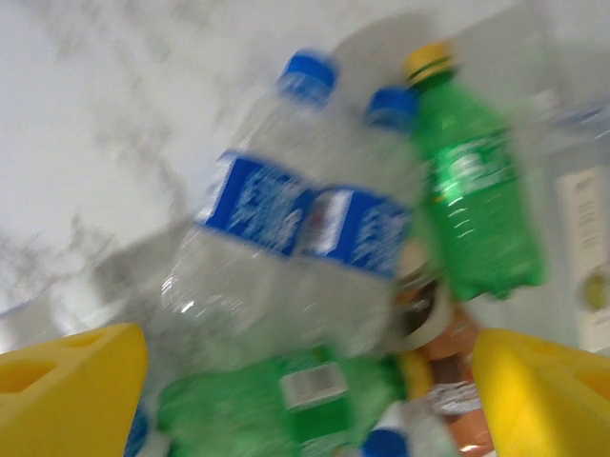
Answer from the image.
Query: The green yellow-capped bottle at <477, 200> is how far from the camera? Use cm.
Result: 21.4 centimetres
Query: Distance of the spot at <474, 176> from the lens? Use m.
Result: 0.211 metres
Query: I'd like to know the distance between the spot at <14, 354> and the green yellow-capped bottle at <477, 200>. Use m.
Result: 0.215 metres
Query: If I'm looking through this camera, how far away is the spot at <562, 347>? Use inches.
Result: 3.1 inches
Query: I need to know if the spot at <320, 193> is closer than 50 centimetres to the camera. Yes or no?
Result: yes
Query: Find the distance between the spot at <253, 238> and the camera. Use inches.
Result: 7.1 inches
